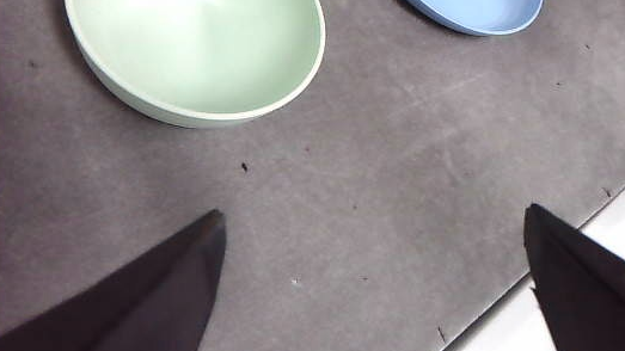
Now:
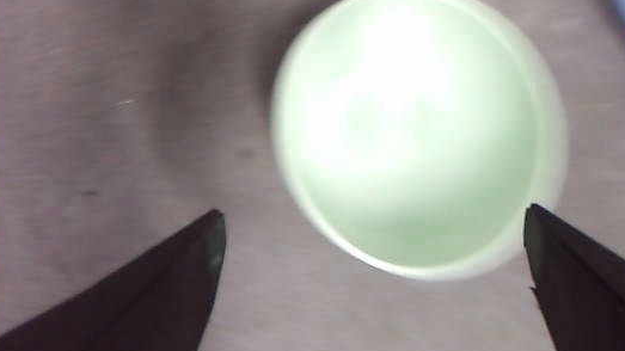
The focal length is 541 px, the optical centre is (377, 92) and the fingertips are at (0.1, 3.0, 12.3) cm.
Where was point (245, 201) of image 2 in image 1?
[36, 105]
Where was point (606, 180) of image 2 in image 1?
[384, 93]
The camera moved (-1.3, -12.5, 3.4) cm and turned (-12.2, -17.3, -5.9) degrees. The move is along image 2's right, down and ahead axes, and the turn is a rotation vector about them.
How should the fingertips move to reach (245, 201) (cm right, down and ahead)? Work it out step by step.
Same point in image 1: (36, 105)
Lens distortion: small
Without the rotation = (36, 105) rotated by (12.2, 17.3, 5.9) degrees = (234, -30)
Parallax in y = -30 − 201 = -231 px
Pixels from centre = -30 − 92 = -122 px
Depth = (focal length × move down − pixels from centre × move ahead) ÷ parallax = (541 × (-12.5) − (-122) × 3.4) ÷ (-231) = (-6762.5 − (-414.8)) ÷ (-231) = -6347.7 ÷ (-231) = 27.5 cm
Right of the camera = (x − centre x) × depth ÷ focal length = (245 − 377) × 27.5 ÷ 541 = -6.7 cm
Down from the camera = (y − centre y) × depth ÷ focal length = (201 − 92) × 27.5 ÷ 541 = 5.5 cm
Offset = (right, down, depth) − fingertips = (-6.7, 5.5, 27.5) − (0.1, 3.0, 12.3) = (-6.8, 2.5, 15.2) cm
Between the fingers? no
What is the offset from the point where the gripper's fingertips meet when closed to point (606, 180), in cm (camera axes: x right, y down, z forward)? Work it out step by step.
Same point in image 1: (384, 93)
Lens distortion: small
Without the rotation = (384, 93) rotated by (12.2, 17.3, 5.9) degrees = (562, -18)
Parallax in y = -18 − 180 = -198 px
Pixels from centre = -18 − 92 = -110 px
Depth = (focal length × move down − pixels from centre × move ahead) ÷ parallax = (541 × (-12.5) − (-110) × 3.4) ÷ (-198) = (-6762.5 − (-374)) ÷ (-198) = -6388.5 ÷ (-198) = 32.3 cm
Right of the camera = (x − centre x) × depth ÷ focal length = (606 − 377) × 32.3 ÷ 541 = 13.7 cm
Down from the camera = (y − centre y) × depth ÷ focal length = (180 − 92) × 32.3 ÷ 541 = 5.3 cm
Offset = (right, down, depth) − fingertips = (13.7, 5.3, 32.3) − (0.1, 3.0, 12.3) = (13.6, 2.3, 20.0) cm
Between the fingers? no
